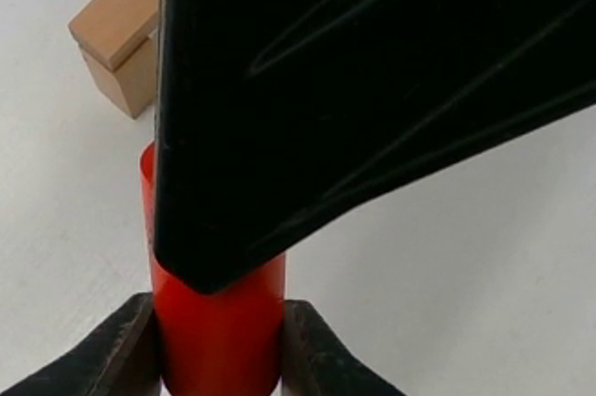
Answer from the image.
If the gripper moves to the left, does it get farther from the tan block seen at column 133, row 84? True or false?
False
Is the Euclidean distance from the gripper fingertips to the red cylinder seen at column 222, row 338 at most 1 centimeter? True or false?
False
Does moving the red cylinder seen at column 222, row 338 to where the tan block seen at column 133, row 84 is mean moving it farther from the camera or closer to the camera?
Farther
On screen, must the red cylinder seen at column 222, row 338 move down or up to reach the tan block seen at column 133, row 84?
Up
